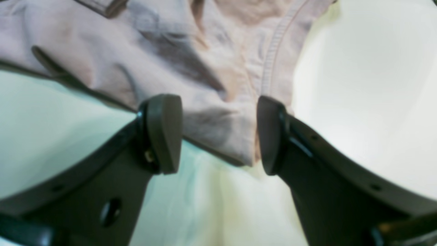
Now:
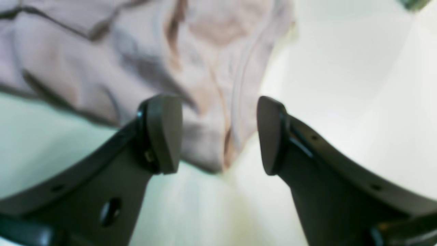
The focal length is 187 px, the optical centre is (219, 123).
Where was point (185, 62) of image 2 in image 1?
[211, 41]
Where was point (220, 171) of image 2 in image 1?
[250, 162]
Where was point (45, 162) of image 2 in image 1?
[57, 149]
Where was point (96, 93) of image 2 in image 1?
[112, 73]
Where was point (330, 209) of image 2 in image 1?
on the gripper
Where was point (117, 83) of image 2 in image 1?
[136, 63]
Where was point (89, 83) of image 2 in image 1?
[105, 63]
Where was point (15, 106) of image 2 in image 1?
[26, 87]
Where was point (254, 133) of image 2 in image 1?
hidden
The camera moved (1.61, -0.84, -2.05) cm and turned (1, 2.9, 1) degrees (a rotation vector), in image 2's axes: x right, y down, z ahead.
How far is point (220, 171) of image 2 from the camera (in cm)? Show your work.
Match in image 1: (250, 162)
Lens distortion: small
With the camera's turn undone = (250, 162) rotated by (-1, -2.9, -1) degrees = (241, 165)
Parallax in x = 241 - 220 = 21 px
Pixels from centre = 241 - 219 = 22 px
Depth = (focal length * move right - pixels from centre * move ahead) / parallax = (187 * 1.61 - 22 * (-2.05)) / 21 = (301.07 - (-45.1)) / 21 = 346.17 / 21 = 16.5 cm
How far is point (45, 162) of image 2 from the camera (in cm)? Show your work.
Match in image 1: (57, 149)
Lens distortion: small
With the camera's turn undone = (57, 149) rotated by (-1, -2.9, -1) degrees = (40, 157)
Parallax in x = 40 - 45 = -5 px, too small to triangulate
Estimated depth ≈ 15.6 cm
